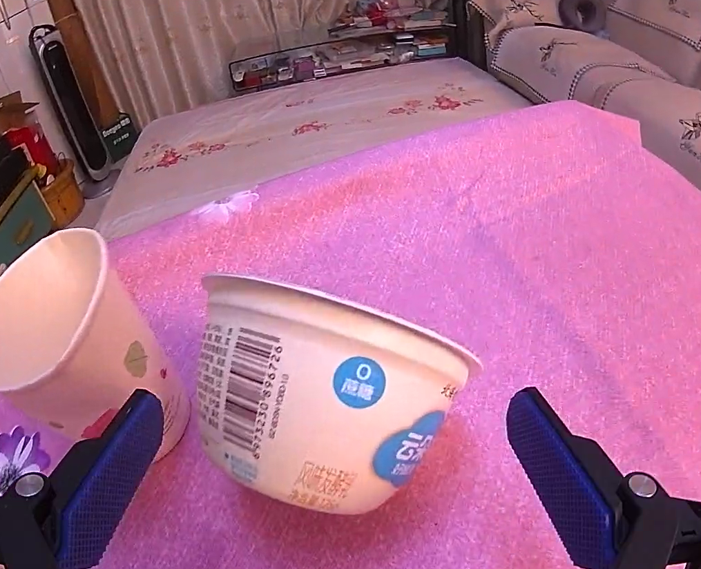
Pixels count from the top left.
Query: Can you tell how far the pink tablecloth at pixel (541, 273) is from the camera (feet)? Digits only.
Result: 0.7
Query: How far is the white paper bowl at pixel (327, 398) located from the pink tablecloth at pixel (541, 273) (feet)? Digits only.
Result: 0.5
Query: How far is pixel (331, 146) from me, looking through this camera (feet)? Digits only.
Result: 4.8
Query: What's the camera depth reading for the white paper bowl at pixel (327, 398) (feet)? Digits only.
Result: 0.3
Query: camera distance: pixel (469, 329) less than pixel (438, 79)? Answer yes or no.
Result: yes
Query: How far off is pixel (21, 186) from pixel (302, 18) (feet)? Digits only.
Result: 6.2
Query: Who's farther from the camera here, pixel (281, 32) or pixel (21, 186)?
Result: pixel (281, 32)
